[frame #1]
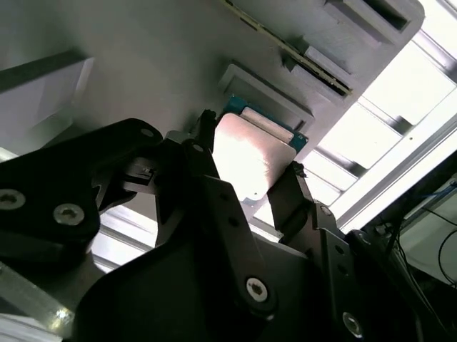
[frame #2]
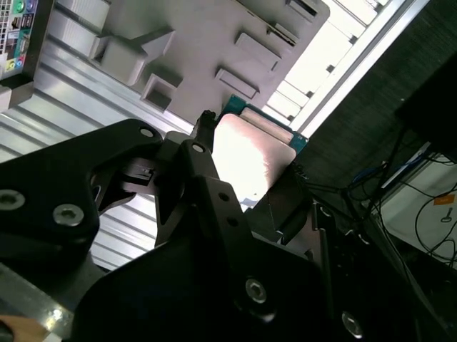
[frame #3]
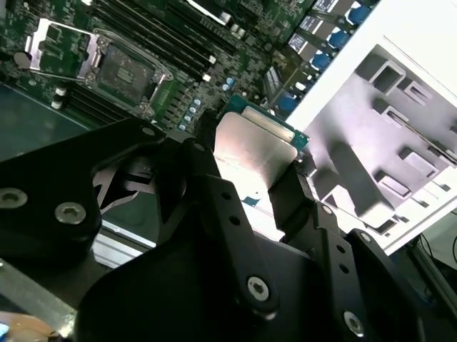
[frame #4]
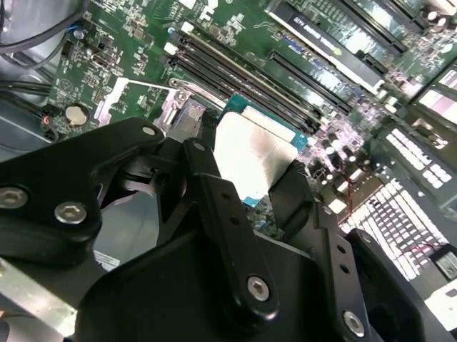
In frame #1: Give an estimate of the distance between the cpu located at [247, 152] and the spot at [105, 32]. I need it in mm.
102 mm
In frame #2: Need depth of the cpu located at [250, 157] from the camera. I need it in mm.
144 mm
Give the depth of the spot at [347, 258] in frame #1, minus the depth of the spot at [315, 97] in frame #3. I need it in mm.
-113 mm
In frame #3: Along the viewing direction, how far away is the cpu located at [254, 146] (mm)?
141 mm
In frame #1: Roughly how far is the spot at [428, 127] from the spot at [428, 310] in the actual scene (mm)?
138 mm
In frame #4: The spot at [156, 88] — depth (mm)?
260 mm
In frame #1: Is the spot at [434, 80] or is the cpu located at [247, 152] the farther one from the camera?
the spot at [434, 80]
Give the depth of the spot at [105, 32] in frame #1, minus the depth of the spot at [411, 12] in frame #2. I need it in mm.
-164 mm
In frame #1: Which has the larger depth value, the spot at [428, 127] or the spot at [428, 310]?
the spot at [428, 127]
